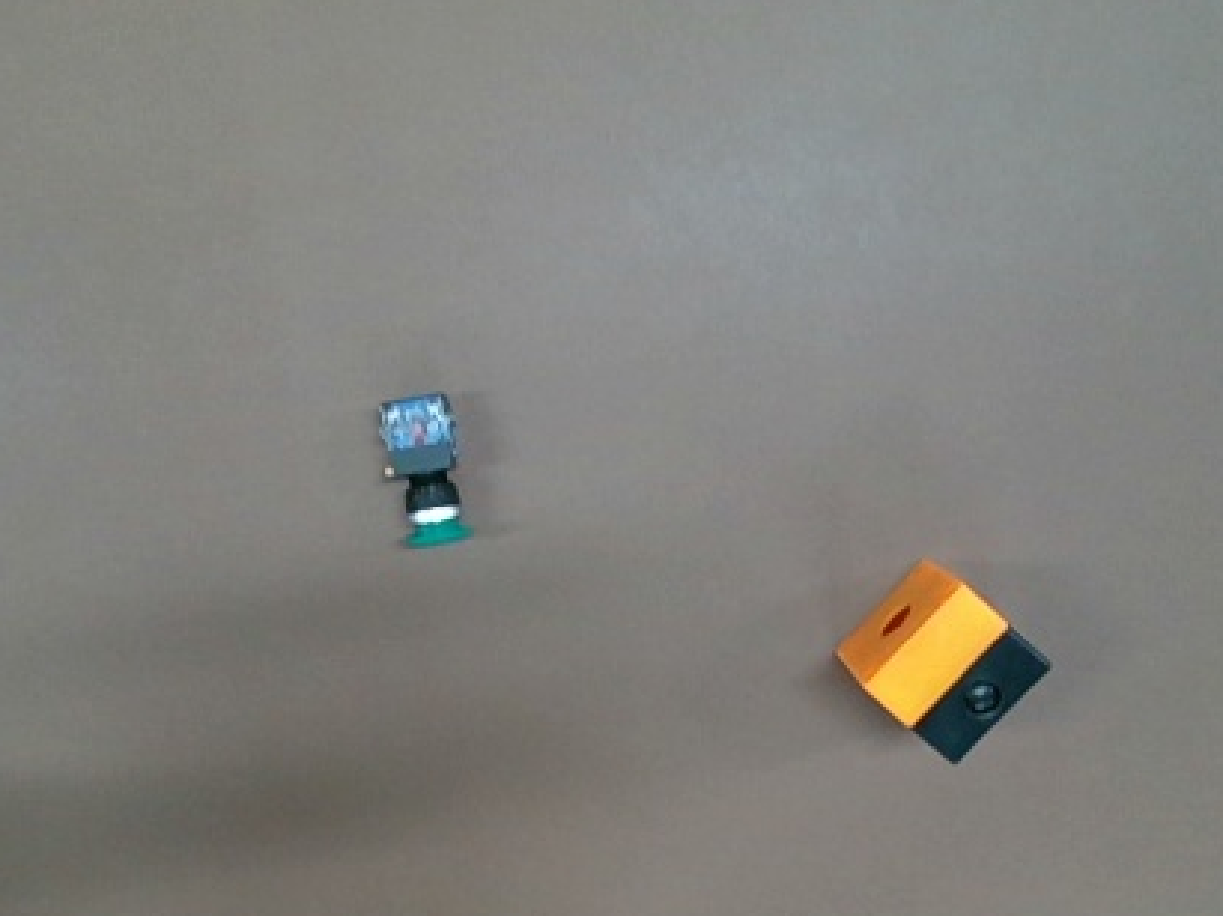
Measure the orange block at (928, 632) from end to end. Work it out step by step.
Actual size ≈ 7.2 cm
Opposite edges: (870, 694), (970, 588)
Size in the image = √((970 - 870)² + (694 - 588)²) = 146 px
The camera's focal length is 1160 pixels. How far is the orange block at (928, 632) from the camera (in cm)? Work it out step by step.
Depth = focal length · actual size / size in the image = 1160 · 7.2 / 146 = 57.2 cm
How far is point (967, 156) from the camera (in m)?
0.59
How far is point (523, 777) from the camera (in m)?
0.68
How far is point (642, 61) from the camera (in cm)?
58.3
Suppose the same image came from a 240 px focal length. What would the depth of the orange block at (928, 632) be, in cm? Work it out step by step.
Depth = focal length · actual size / size in the image = 240 · 7.2 / 146 = 11.8 cm
